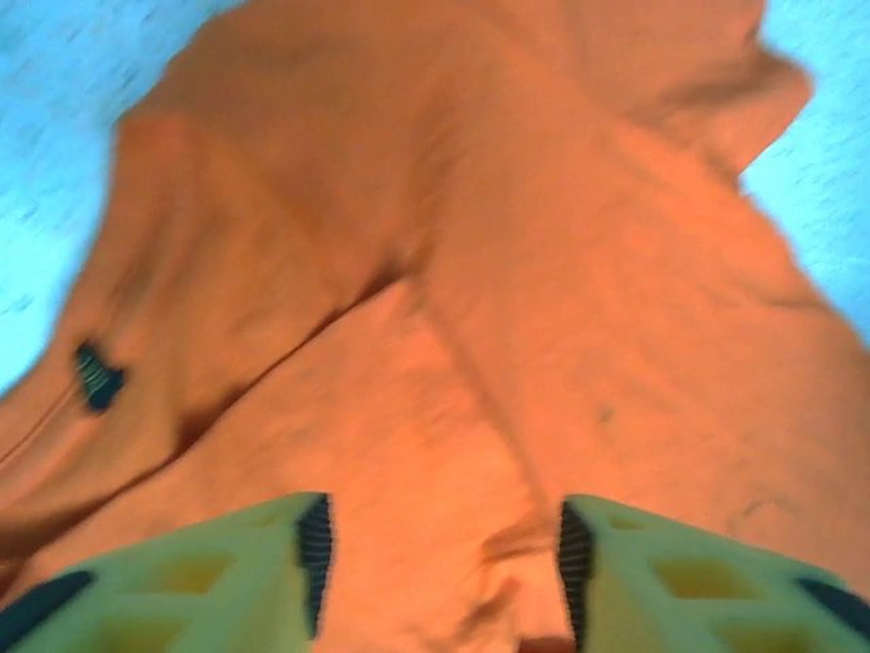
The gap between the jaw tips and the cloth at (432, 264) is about 12.6cm.
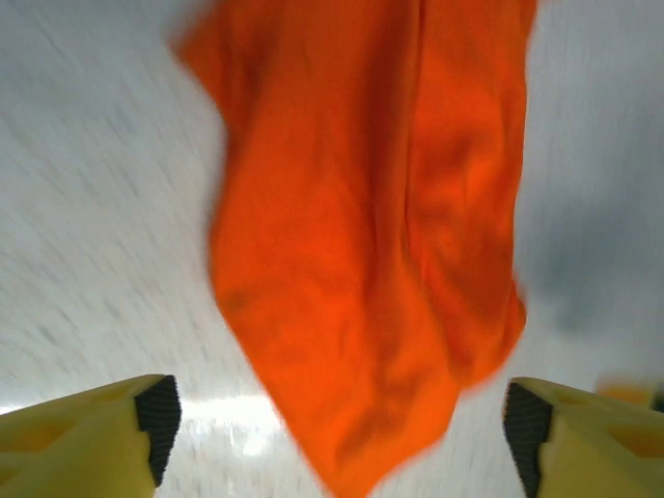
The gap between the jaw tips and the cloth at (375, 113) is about 18.2cm.
